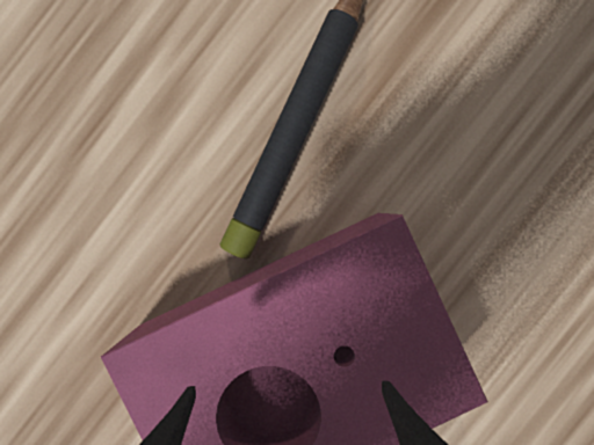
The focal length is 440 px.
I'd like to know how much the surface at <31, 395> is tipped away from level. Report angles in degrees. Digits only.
0
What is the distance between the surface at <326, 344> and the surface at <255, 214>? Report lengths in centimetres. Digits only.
6
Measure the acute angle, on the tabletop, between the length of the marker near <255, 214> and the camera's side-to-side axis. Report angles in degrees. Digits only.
65
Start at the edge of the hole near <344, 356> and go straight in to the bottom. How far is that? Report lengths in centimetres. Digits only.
1
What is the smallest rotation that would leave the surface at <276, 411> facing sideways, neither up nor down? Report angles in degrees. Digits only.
90
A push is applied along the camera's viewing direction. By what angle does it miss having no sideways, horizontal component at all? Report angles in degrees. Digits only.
3
